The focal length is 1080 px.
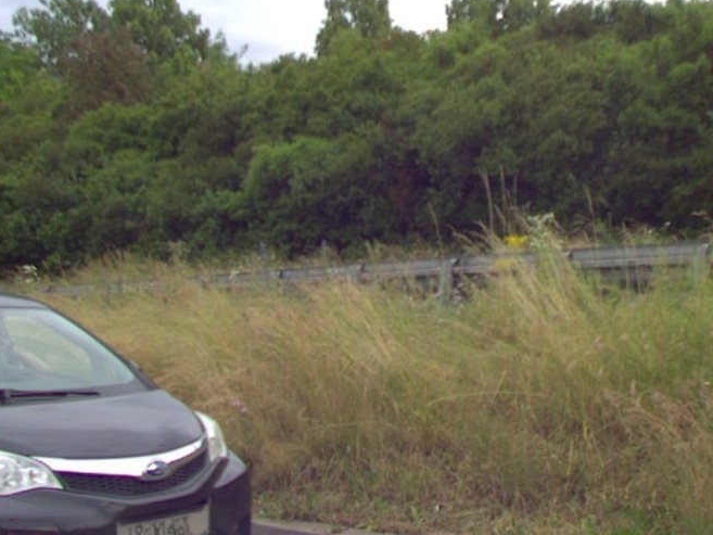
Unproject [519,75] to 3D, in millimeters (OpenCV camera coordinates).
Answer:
(4789, -5480, 32043)

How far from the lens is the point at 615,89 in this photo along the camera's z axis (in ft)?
83.4

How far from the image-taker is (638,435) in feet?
21.1

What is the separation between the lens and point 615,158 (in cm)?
2503

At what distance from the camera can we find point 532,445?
254 inches

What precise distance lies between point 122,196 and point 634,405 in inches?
1196

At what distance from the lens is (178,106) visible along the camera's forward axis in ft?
127

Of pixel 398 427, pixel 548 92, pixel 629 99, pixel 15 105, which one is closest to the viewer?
pixel 398 427

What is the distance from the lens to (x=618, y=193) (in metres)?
25.9

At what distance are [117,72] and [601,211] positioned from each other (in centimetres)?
2374

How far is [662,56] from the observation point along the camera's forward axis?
29477 millimetres

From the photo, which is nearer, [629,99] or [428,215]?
[629,99]

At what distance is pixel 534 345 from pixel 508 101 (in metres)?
19.8

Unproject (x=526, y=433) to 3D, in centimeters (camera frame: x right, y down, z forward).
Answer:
(103, 98, 655)

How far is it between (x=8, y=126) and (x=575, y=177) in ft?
97.3

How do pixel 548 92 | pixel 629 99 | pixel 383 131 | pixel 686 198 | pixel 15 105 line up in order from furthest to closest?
1. pixel 15 105
2. pixel 383 131
3. pixel 548 92
4. pixel 629 99
5. pixel 686 198

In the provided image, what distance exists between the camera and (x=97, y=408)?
530 centimetres

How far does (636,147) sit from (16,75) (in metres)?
40.6

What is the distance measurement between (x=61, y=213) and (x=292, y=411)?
2898 cm

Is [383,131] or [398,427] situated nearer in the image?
[398,427]

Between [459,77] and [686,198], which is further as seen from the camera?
[459,77]

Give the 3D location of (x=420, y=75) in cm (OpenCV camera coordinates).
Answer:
(208, -605, 3538)

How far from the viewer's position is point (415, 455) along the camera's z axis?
6.92 m
